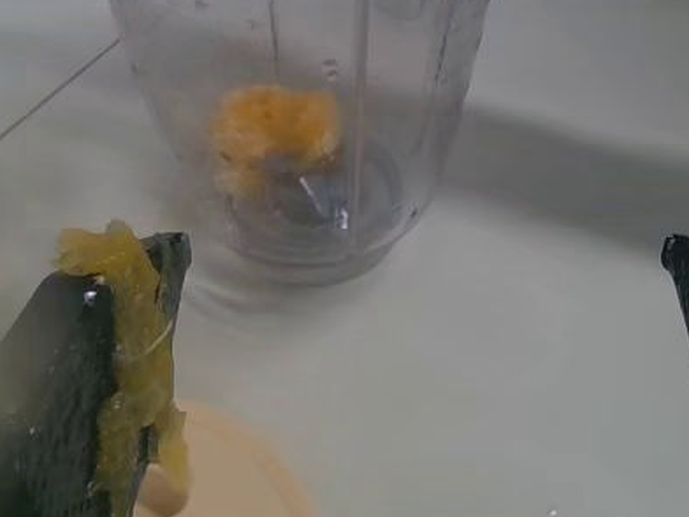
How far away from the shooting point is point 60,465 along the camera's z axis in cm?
6.5

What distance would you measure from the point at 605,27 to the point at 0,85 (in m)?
0.345

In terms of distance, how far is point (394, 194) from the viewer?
0.832 ft

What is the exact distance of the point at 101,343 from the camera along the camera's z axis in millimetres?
71

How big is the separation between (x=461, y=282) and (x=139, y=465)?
213mm

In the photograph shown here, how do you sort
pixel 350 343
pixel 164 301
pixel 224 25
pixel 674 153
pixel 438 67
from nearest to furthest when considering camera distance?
pixel 164 301 < pixel 224 25 < pixel 438 67 < pixel 350 343 < pixel 674 153

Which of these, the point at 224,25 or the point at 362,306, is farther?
the point at 362,306

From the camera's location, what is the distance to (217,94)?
0.189 meters

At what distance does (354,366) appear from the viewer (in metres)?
0.257

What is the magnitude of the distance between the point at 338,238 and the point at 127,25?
102 mm

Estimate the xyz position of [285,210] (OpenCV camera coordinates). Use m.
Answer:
(-0.019, -0.016, 0.228)

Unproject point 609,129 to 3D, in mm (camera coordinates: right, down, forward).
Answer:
(133, -65, 343)

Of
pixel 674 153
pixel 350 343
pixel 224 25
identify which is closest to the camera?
pixel 224 25

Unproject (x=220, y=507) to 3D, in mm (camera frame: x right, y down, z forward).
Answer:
(-36, 71, 206)

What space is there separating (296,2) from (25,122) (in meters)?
0.231

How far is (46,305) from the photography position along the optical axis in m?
0.069

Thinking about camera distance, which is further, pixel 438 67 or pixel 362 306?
pixel 362 306

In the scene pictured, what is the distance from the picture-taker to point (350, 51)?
0.591 feet

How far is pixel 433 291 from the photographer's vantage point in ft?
0.915

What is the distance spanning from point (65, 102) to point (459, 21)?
9.14 inches

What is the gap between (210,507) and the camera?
0.674 ft

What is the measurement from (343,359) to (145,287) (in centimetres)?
18.6

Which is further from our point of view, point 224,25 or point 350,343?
point 350,343
